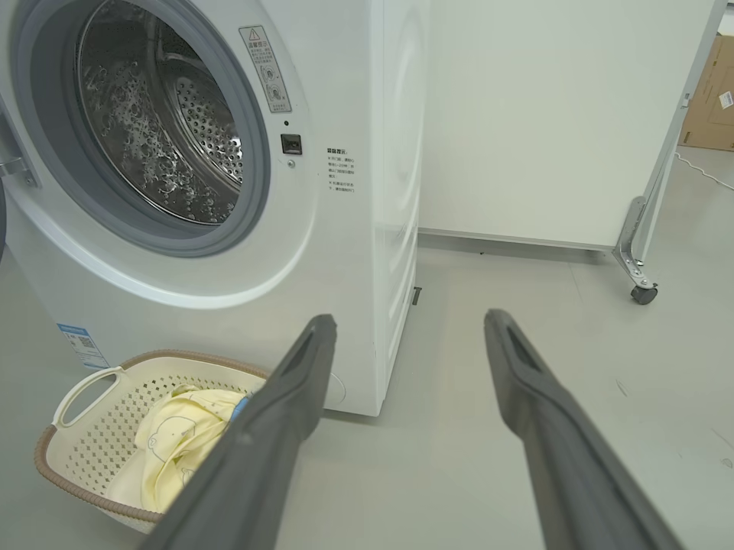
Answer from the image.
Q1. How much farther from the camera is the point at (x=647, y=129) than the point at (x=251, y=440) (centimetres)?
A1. 78.4 cm

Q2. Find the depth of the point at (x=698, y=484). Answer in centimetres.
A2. 52.5 cm

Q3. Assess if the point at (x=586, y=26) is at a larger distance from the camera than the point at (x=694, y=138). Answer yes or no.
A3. No

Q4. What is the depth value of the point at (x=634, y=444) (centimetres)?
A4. 59.1 cm

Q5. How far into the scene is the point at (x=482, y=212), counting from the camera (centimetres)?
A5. 106.1 cm

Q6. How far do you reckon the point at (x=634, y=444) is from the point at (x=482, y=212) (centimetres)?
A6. 67.1 cm

